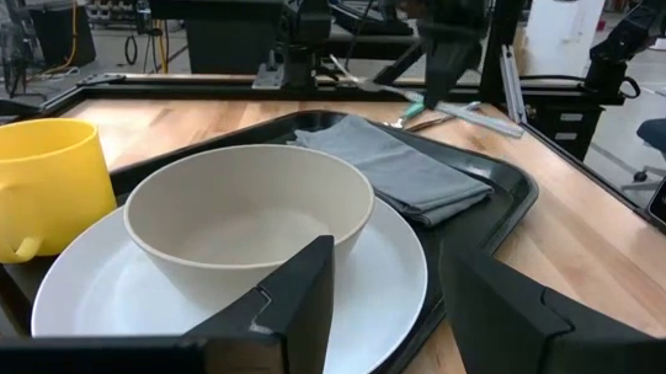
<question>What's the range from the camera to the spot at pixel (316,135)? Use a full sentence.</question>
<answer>Looking through the camera, the spot at pixel (316,135) is about 55.2 centimeters away.</answer>
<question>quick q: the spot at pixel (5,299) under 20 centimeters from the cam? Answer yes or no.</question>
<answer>no</answer>
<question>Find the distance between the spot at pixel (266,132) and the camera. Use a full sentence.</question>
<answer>The range from the camera to the spot at pixel (266,132) is 55.8 centimeters.</answer>
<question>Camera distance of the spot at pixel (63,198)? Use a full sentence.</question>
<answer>The spot at pixel (63,198) lies at roughly 30.4 centimeters from the camera.</answer>
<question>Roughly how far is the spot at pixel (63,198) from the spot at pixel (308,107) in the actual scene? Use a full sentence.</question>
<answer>The Euclidean distance from the spot at pixel (63,198) to the spot at pixel (308,107) measures 44.9 centimeters.</answer>
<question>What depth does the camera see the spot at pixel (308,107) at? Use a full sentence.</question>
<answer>Along the camera's viewing axis, the spot at pixel (308,107) is 69.7 centimeters out.</answer>
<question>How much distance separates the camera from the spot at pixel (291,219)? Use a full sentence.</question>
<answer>The spot at pixel (291,219) lies at roughly 35.9 centimeters from the camera.</answer>
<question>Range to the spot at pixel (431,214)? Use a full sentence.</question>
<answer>The depth at the spot at pixel (431,214) is 37.8 centimeters.</answer>
